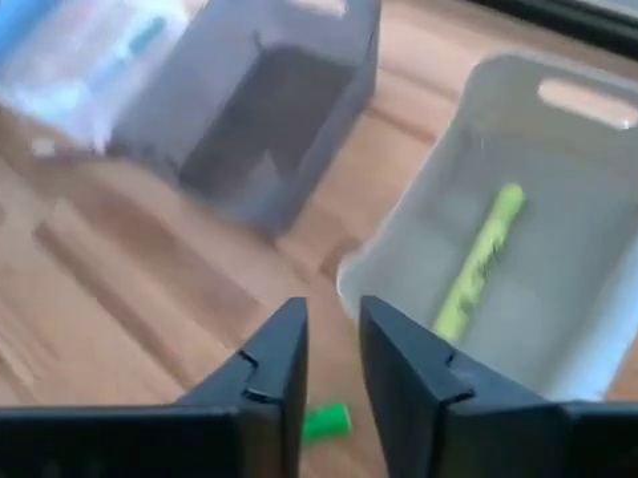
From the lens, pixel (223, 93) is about 395mm away.
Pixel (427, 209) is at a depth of 329mm.
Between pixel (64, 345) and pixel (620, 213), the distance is 434mm.
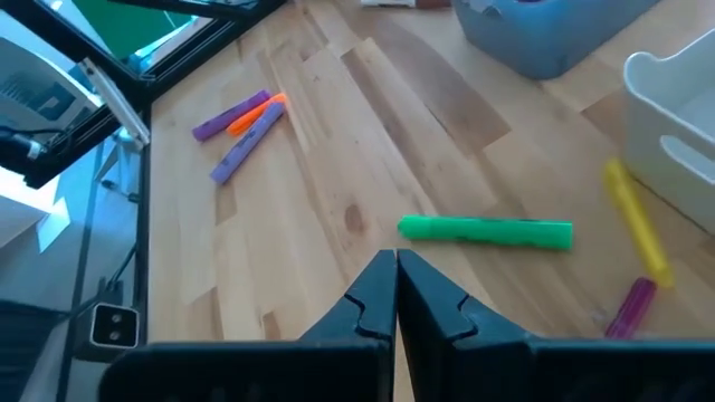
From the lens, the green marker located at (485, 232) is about 254mm away.
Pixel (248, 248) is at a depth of 364mm.
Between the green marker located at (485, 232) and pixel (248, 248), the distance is 231mm.
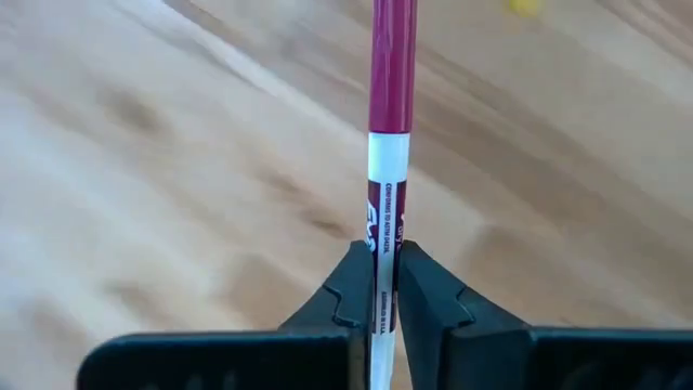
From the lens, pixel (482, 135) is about 169mm away.
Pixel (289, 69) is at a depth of 181mm.
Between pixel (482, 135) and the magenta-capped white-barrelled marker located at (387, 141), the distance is 100mm.
